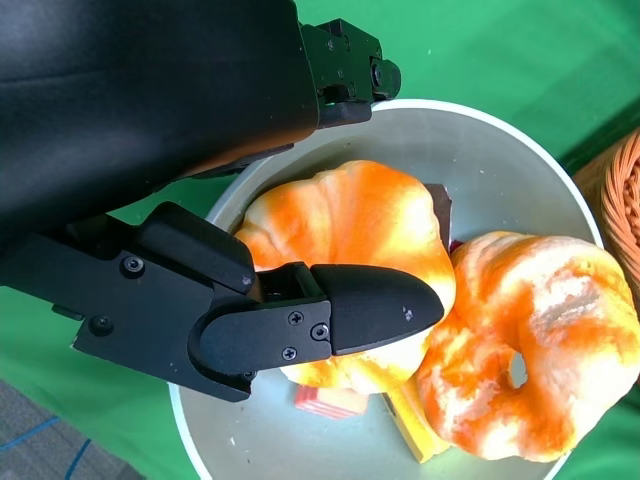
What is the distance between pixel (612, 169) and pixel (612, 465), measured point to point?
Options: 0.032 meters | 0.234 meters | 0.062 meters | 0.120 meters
0.234 meters
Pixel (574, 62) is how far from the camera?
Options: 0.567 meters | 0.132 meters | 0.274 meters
0.274 meters
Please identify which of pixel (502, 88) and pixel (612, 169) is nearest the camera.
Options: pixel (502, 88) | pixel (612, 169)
pixel (612, 169)
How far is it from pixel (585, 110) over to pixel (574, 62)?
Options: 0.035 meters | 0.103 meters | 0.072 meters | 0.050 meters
0.035 meters
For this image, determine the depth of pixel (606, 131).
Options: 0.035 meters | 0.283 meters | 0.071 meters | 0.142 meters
0.283 meters
